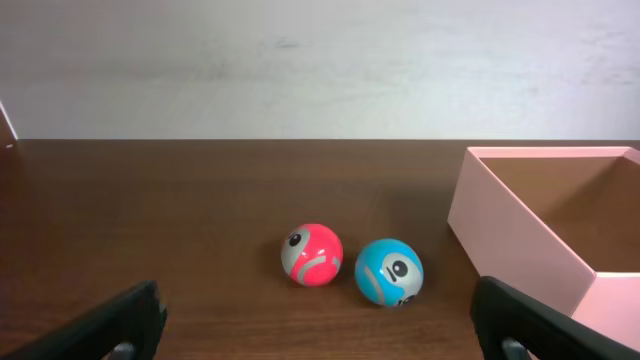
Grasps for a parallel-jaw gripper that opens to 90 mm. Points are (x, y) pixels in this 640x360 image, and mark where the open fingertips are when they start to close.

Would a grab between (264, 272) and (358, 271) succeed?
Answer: No

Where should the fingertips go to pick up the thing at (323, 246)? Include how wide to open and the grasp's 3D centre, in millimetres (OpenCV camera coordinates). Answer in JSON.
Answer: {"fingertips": [[274, 259], [348, 264]], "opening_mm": 69, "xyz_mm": [-9, 76, 303]}

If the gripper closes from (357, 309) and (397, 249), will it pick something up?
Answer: Yes

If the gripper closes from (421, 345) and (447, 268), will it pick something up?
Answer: No

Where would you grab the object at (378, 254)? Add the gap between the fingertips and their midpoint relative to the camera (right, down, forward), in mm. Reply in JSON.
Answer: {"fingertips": [[350, 263], [427, 294]], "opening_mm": 71, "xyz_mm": [58, 86, 288]}

